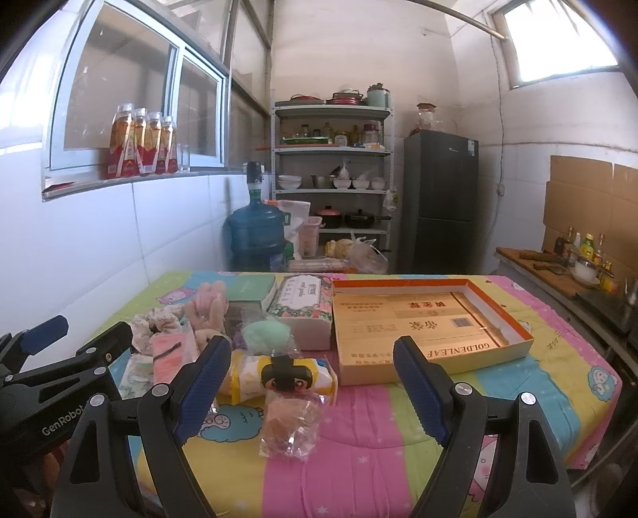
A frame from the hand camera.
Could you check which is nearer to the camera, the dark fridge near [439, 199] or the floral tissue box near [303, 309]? The floral tissue box
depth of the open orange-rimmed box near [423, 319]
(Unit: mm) 373 mm
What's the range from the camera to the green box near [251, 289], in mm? 343 mm
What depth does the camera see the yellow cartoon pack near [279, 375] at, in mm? 226 mm
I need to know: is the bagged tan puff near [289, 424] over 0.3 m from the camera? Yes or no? No
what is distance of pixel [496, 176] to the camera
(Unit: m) 1.535 m
